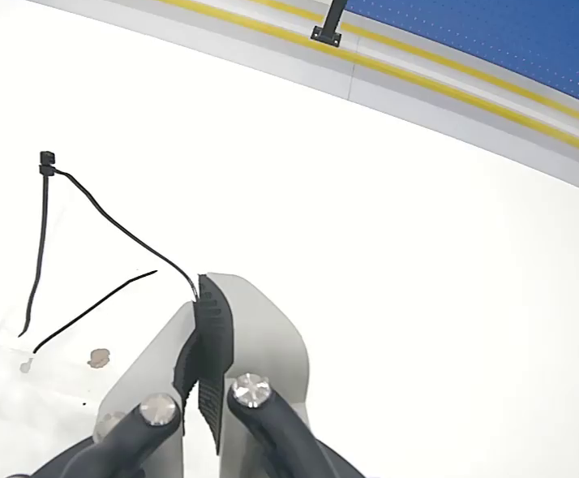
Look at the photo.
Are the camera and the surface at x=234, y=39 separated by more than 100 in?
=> no
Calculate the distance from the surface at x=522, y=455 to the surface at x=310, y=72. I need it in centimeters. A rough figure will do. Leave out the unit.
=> 177
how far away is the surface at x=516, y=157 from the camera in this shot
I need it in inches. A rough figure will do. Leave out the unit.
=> 74
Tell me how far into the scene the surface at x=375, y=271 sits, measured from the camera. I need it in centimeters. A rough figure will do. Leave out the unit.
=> 30
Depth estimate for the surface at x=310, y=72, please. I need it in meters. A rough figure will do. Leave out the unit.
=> 1.81
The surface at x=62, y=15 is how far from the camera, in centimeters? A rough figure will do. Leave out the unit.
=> 41
